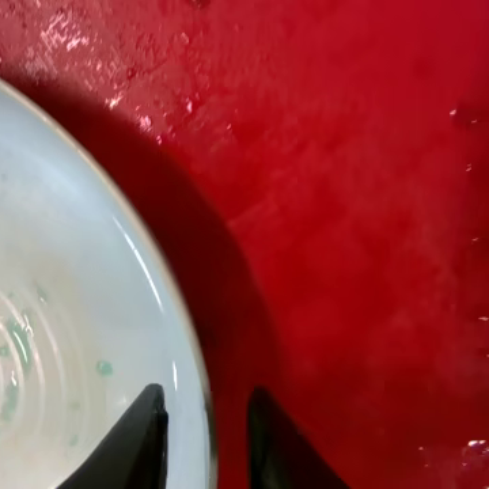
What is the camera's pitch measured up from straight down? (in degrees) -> approx. 16°
